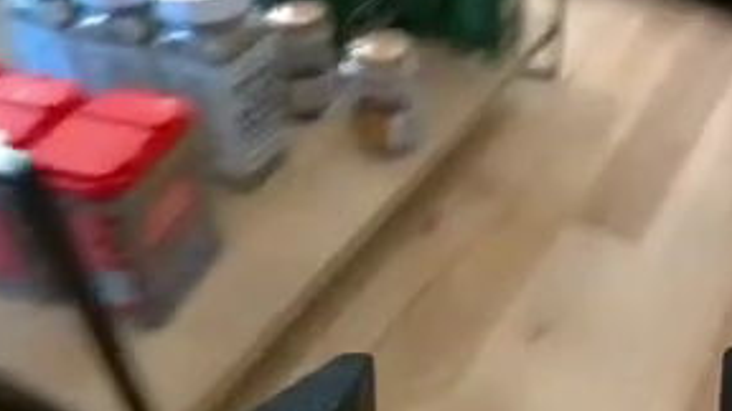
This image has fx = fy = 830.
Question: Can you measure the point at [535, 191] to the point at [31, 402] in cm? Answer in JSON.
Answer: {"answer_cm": 29.4}

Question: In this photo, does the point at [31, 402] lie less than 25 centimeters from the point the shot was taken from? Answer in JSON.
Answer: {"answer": false}

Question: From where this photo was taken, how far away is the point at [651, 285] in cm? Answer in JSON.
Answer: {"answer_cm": 42.8}

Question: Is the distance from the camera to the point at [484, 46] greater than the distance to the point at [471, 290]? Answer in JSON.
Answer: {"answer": true}

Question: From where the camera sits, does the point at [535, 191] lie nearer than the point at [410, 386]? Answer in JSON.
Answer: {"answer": false}

